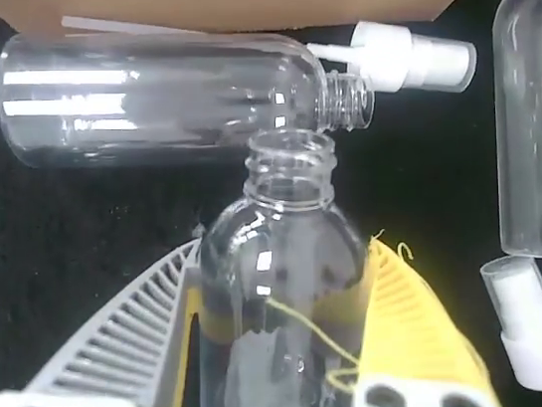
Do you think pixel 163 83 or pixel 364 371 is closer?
pixel 364 371

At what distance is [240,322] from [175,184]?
0.256 ft

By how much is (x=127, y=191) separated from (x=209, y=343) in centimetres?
7.9

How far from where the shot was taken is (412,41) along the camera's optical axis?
0.451 feet

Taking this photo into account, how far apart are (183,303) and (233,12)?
0.301ft

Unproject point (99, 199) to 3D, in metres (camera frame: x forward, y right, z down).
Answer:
(0.170, -0.064, -0.002)

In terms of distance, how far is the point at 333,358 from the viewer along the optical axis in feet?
0.357

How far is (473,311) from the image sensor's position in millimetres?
168

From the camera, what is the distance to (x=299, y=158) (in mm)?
105

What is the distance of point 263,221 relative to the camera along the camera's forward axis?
0.107m

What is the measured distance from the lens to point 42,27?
0.488 ft

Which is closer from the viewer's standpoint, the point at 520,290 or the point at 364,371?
the point at 364,371

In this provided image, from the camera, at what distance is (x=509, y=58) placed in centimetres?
14.4

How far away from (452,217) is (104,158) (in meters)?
0.125

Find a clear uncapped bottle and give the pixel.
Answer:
(285,345)

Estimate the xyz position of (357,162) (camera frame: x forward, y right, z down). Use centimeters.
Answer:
(17.1, 3.3, -1.6)

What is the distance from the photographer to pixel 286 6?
13.9 cm
